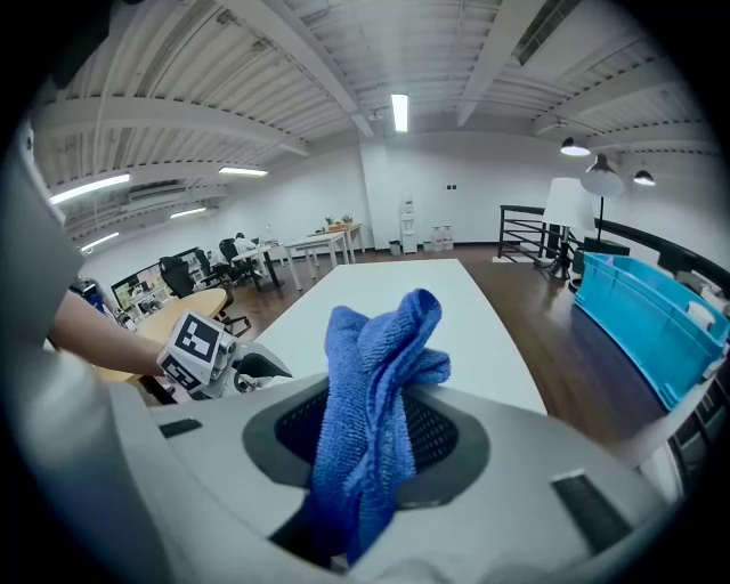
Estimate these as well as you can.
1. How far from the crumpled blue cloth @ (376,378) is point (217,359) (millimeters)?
Roughly 239 millimeters.
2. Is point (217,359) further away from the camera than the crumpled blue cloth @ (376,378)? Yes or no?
Yes.
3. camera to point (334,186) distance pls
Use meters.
Close to 3.691 meters.
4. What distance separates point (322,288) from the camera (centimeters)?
It's about 67.0 centimeters away.
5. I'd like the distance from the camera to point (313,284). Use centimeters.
Approximately 298.6 centimeters.
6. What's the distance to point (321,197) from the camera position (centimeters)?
Estimated at 386.1 centimeters.
